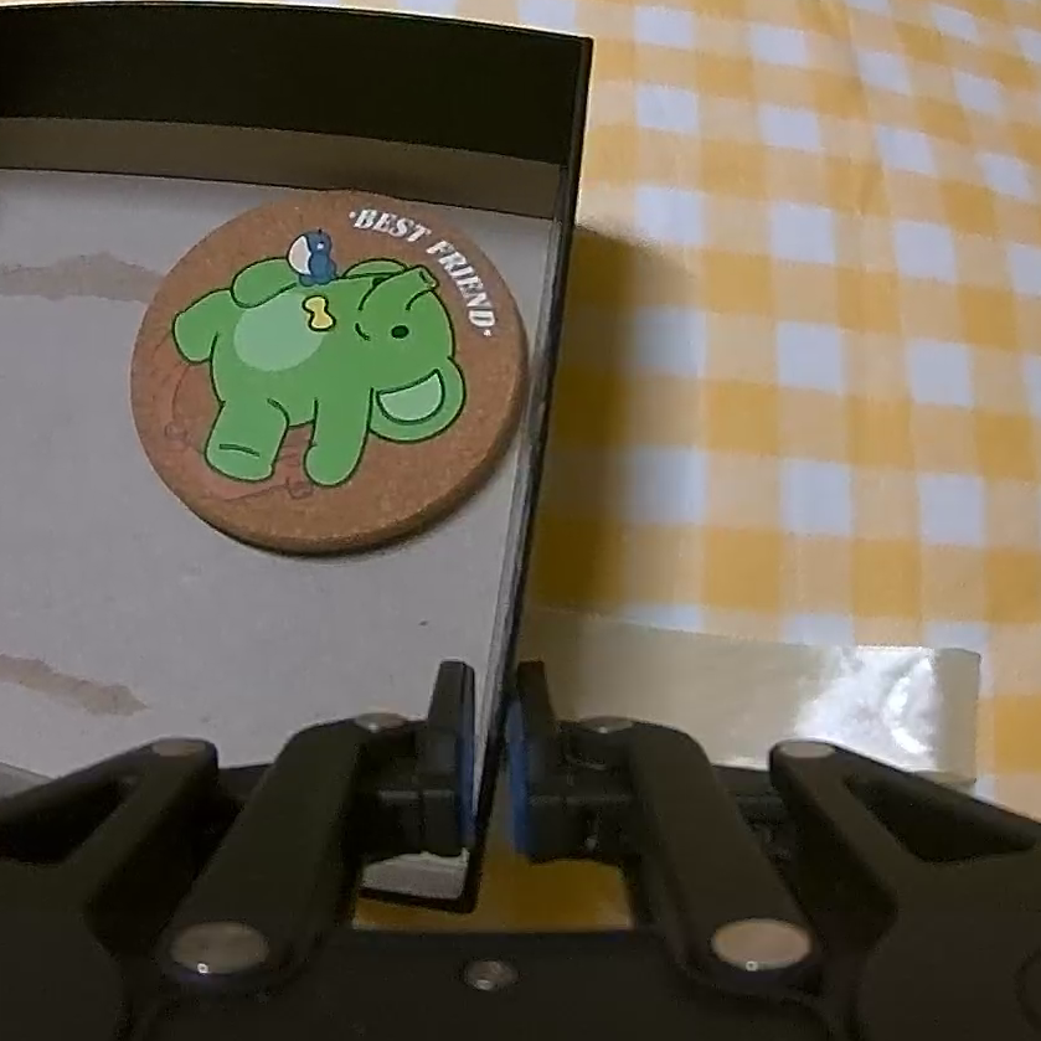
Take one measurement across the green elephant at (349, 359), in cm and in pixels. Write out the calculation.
Real size ~ 6.0 cm
Opposite edges: (216, 394), (453, 332)
Size in the image = sqrt((453 - 216)**2 + (394 - 332)**2) = 245 px
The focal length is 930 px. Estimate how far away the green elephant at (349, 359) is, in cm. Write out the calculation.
Depth = focal length * real size / size in the image = 930 * 6.0 / 245 = 22.8 cm
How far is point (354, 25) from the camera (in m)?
0.196
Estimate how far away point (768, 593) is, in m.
0.214
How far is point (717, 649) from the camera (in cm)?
20.9
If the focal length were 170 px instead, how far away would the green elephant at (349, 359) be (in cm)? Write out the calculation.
Depth = focal length * real size / size in the image = 170 * 6.0 / 245 = 4.2 cm
